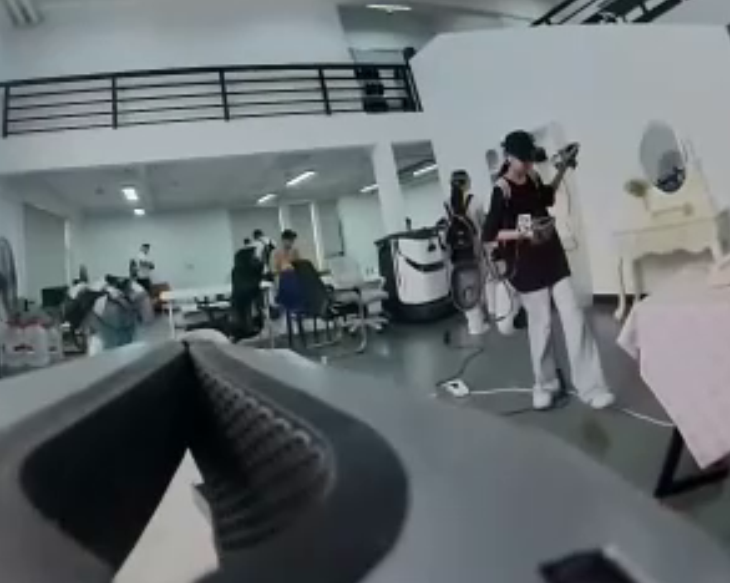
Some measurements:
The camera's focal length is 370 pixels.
The estimated depth of the surface at [362, 302] from the camera is 3.90 m.
The actual distance between the surface at [210, 31] and the surface at [123, 88] is close to 1.52 m.
A string stretched from the surface at [31, 90] to the surface at [93, 133] would measure 1.17 m.
Of the surface at [123, 88] and the surface at [287, 38], the lower depth value goes to the surface at [123, 88].
